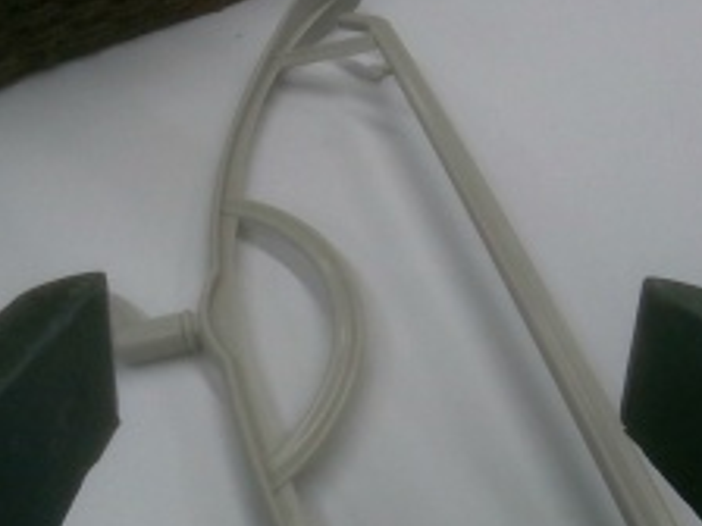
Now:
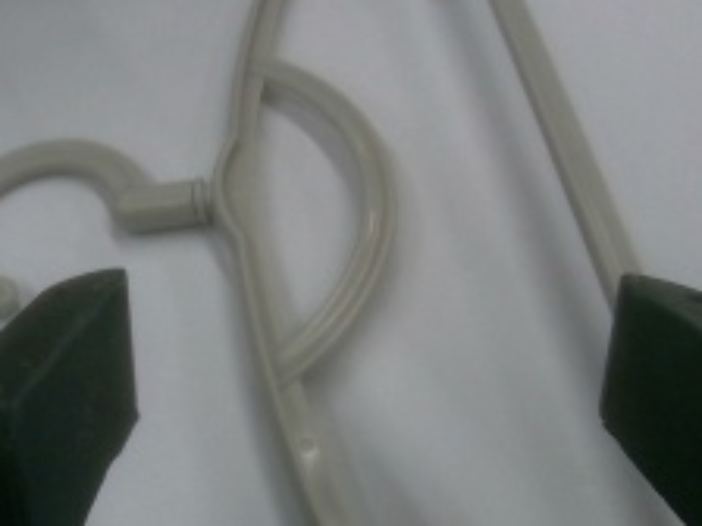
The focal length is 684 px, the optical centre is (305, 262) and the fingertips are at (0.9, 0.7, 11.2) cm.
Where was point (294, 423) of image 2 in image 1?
[289, 523]
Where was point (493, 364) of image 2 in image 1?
[468, 455]
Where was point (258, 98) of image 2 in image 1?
[233, 234]
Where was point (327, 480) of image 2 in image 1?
out of view
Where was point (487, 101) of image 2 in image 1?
[436, 219]
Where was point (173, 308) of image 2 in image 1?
[171, 430]
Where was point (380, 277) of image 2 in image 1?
[356, 383]
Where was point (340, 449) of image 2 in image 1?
out of view
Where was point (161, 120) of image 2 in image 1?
[148, 262]
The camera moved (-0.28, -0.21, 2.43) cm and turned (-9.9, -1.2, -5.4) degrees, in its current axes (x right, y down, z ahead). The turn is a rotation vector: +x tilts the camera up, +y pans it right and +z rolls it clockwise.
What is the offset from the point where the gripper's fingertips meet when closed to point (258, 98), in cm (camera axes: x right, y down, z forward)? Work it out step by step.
In image 1: (233, 234)
Lens distortion: small
Without the rotation = (233, 234) rotated by (9.9, 1.2, 5.4) degrees = (255, 108)
Parallax in y = 108 − 98 = 10 px
Pixels from centre = 108 − 262 = -154 px
Depth = (focal length × move down − pixels from centre × move ahead) ÷ parallax = (684 × (-0.21) − (-154) × 2.43) ÷ 10 = (-143.64 − (-374.22)) ÷ 10 = 230.58 ÷ 10 = 23.1 cm
Right of the camera = (x − centre x) × depth ÷ focal length = (258 − 305) × 23.1 ÷ 684 = -1.6 cm
Down from the camera = (y − centre y) × depth ÷ focal length = (98 − 262) × 23.1 ÷ 684 = -5.5 cm
Offset = (right, down, depth) − fingertips = (-1.6, -5.5, 23.1) − (0.9, 0.7, 11.2) = (-2.5, -6.2, 11.9) cm
If I closed now, would that point be between the fingertips? no
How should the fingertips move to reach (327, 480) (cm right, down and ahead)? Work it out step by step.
In image 1: out of view, so can't triangulate
Depth ≈ 15.8 cm
Right of the camera = (x − centre x) × depth ÷ focal length = (327 − 305) × 15.8 ÷ 684 = 0.5 cm
Down from the camera = (y − centre y) × depth ÷ focal length = (480 − 262) × 15.8 ÷ 684 = 5.0 cm
Offset = (right, down, depth) − fingertips = (0.5, 5.0, 15.8) − (0.9, 0.7, 11.2) = (-0.4, 4.3, 4.6) cm
If I closed now, would that point be between the fingertips? no
